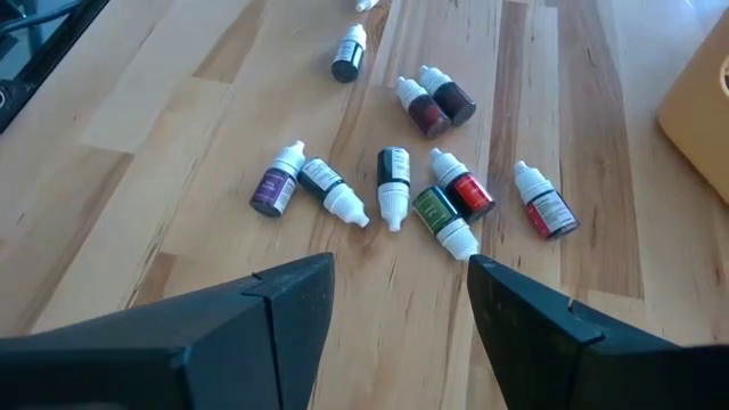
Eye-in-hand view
Q: If the gripper moved sideways into the dark bottle located at 457,104, which side of the gripper, left or right, would trail behind the contact, as the camera sees it? Return JSON.
A: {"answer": "left"}
Q: Is the outlier bottle located at 320,180's pixel column index in the image higher than the white cap located at 532,183's? Return JSON.
A: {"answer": "no"}
Q: Were the dark bottle located at 457,104 and the outlier bottle located at 320,180 swapped, would the camera then see the dark bottle located at 457,104 to the right or left of the outlier bottle located at 320,180? Return JSON.
A: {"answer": "left"}
Q: Which vertical rule-of-thirds line is the white cap located at 532,183 nearer to: left or right? Return JSON.
A: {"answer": "right"}
